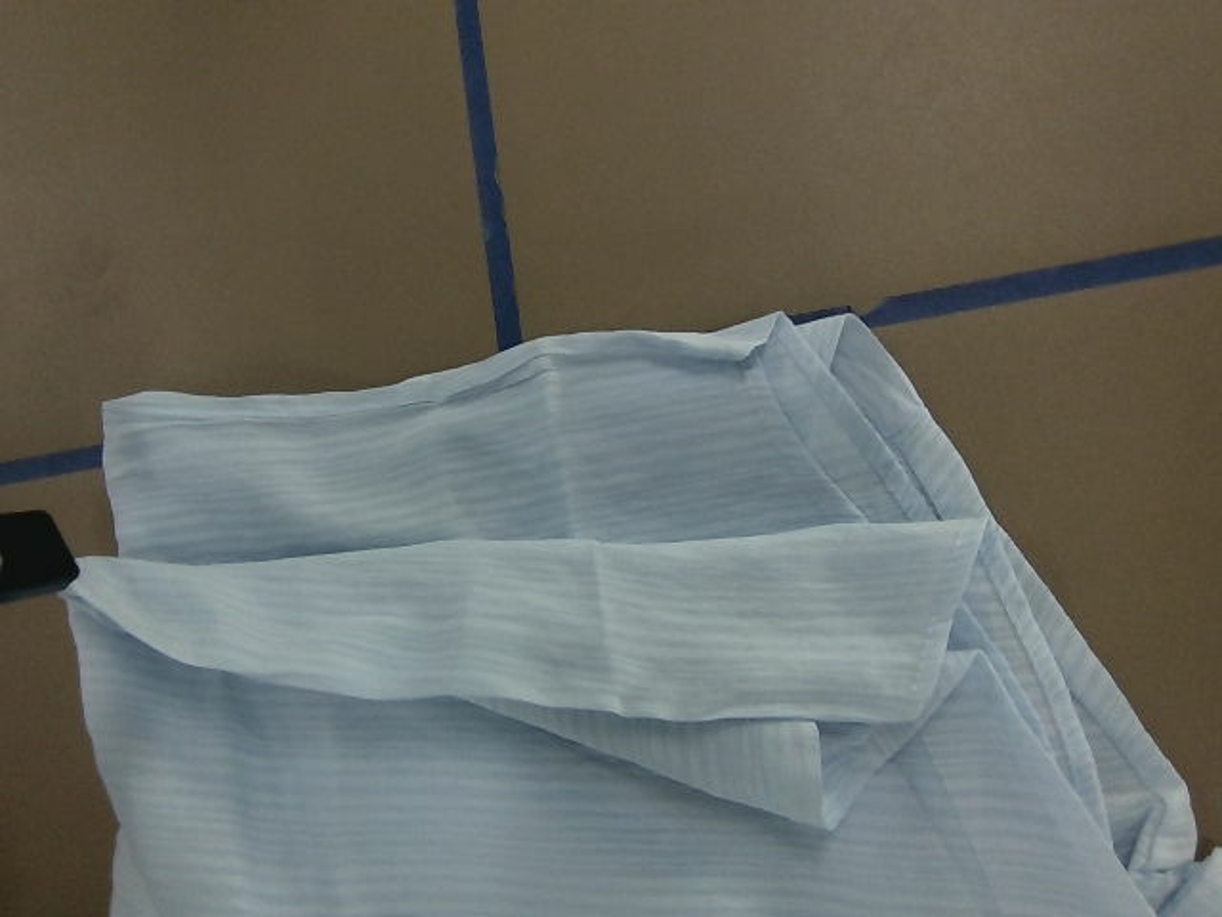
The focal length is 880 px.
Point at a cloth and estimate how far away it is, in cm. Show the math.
Location: (621, 621)
Edge pixels: (71, 615), (1064, 615)
Apparent span = 1064 - 71 = 993 px
Real span: about 34.3 cm
Distance = focal length * real span / apparent span = 880 * 34.3 / 993 = 30.4 cm
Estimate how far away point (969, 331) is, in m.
0.302
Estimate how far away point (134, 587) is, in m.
0.323
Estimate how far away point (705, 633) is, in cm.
29.4
